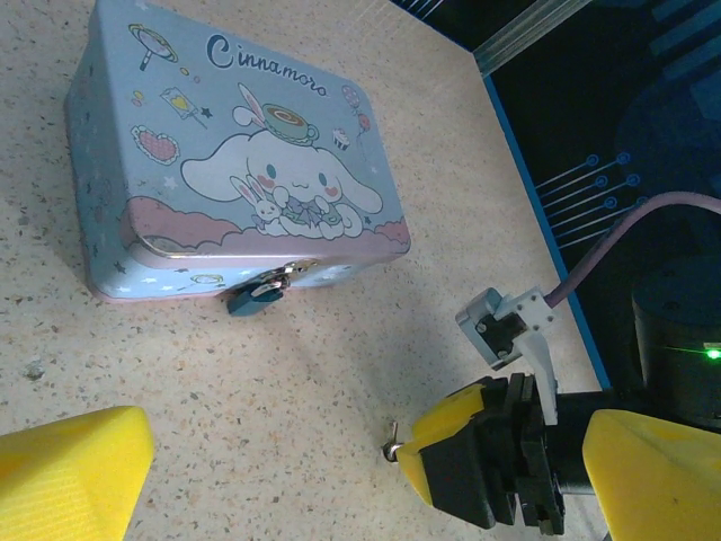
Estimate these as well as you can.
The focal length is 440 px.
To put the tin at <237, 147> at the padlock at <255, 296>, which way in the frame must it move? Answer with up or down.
down

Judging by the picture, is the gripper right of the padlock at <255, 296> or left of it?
right

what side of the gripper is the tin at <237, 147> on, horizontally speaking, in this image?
left

